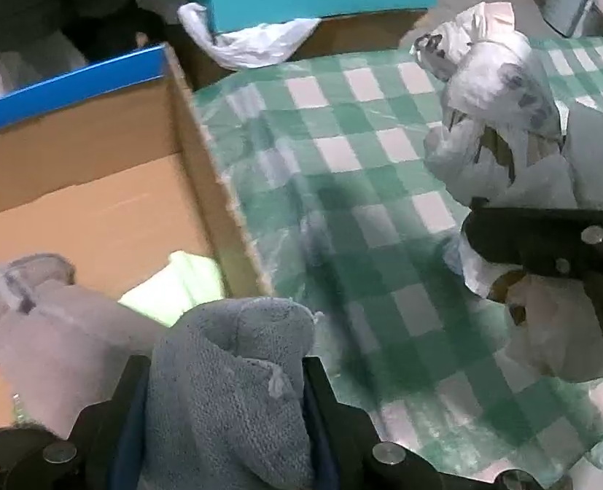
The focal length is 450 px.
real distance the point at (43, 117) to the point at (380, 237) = 25.4 cm
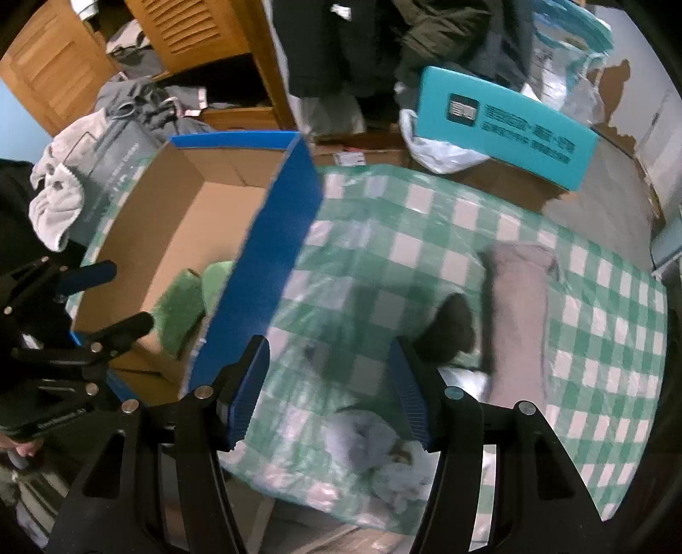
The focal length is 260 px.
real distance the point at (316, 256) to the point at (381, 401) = 17.0 cm
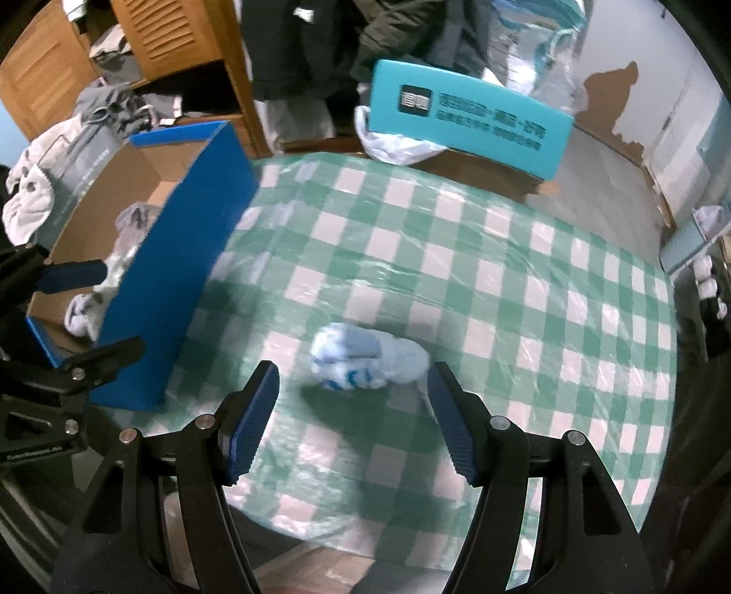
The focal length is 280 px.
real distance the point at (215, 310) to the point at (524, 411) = 32.7 cm
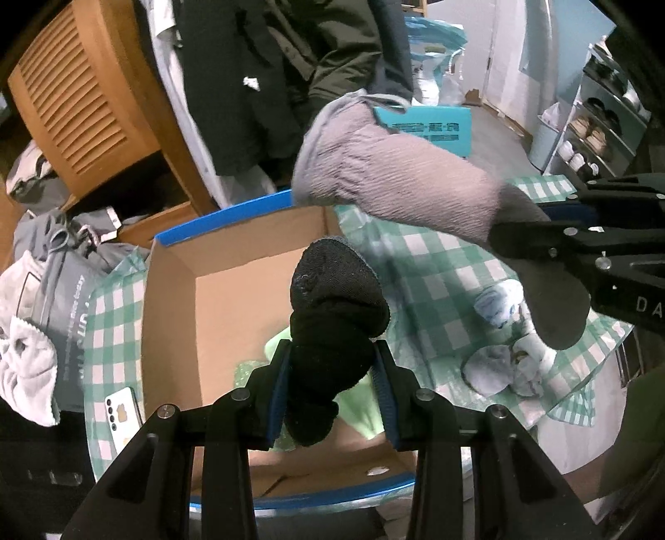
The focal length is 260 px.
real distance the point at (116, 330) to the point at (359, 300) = 46.2 cm
